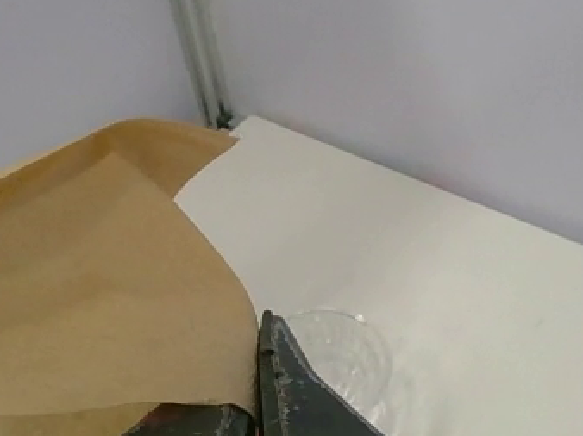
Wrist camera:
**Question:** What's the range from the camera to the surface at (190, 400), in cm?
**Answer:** 9.4 cm.

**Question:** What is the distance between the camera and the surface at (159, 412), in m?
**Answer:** 0.090 m.

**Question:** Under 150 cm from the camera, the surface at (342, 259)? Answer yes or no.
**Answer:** Yes.

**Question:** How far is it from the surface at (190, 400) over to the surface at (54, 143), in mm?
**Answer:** 686 mm.

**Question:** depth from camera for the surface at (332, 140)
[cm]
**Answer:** 80.7 cm.

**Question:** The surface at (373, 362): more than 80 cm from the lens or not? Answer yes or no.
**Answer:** No.

